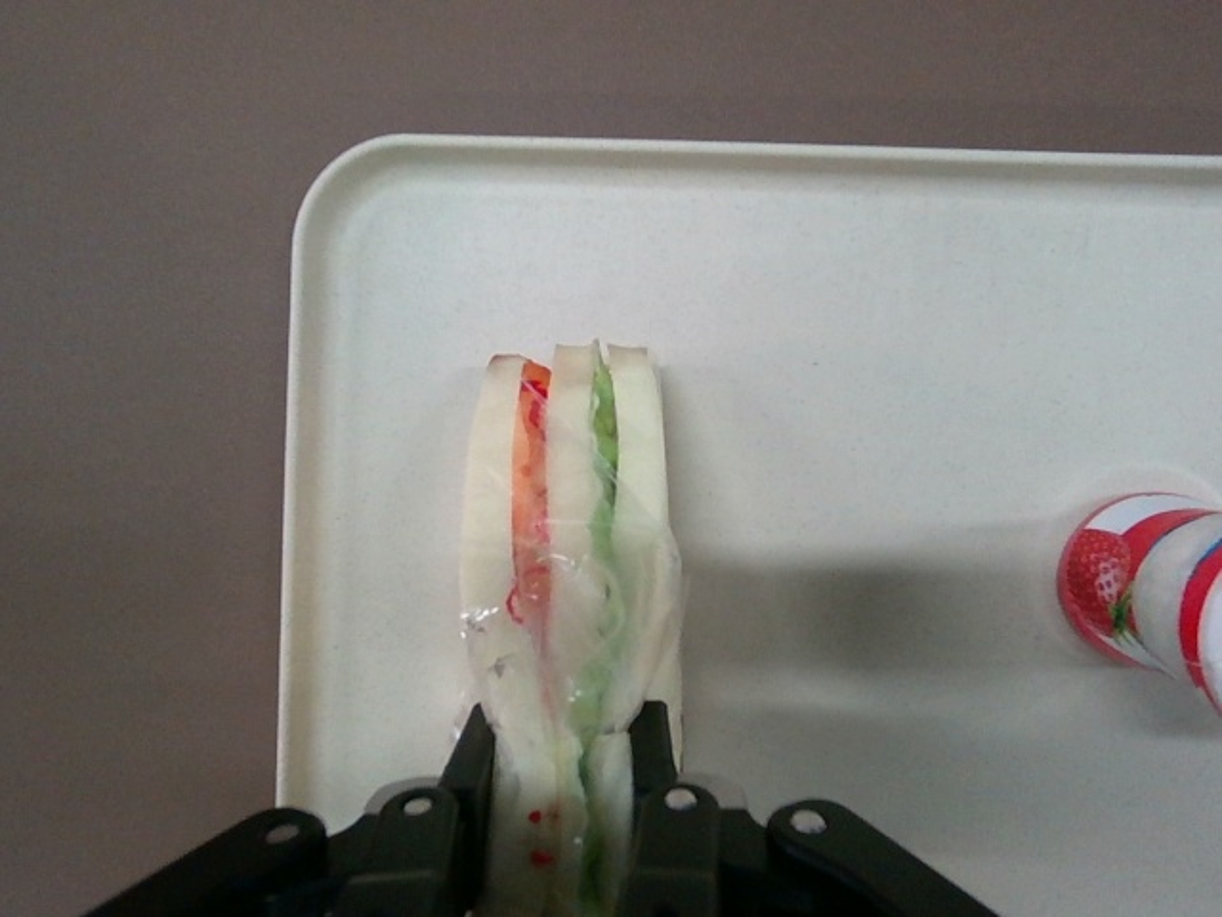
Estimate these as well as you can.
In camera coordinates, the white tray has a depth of 21.7 centimeters.
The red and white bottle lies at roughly 17.9 centimeters from the camera.
